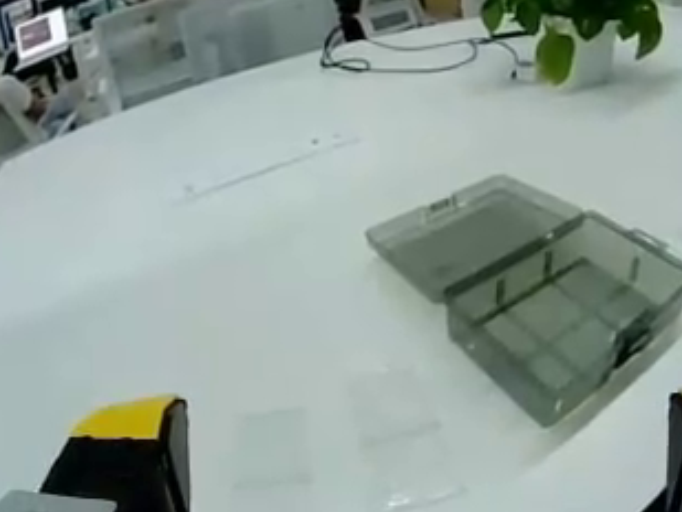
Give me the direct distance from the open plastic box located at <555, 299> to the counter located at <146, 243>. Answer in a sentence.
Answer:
Measured in 3D, the distance from the open plastic box located at <555, 299> to the counter located at <146, 243> is 445 mm.
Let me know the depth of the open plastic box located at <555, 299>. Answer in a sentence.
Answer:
The open plastic box located at <555, 299> appears at a camera distance of 347 mm.
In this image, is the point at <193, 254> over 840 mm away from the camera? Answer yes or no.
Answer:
No
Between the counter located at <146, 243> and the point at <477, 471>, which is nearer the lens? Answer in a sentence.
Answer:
Of the counter located at <146, 243> and the point at <477, 471>, the one nearer the lens is the point at <477, 471>.
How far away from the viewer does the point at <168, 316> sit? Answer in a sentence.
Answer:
The z-distance from the camera to the point at <168, 316> is 419 mm.
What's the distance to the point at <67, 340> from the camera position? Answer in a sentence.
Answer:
The camera is separated from the point at <67, 340> by 410 mm.
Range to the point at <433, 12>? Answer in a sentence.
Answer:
From the lens, the point at <433, 12> is about 3812 mm away.
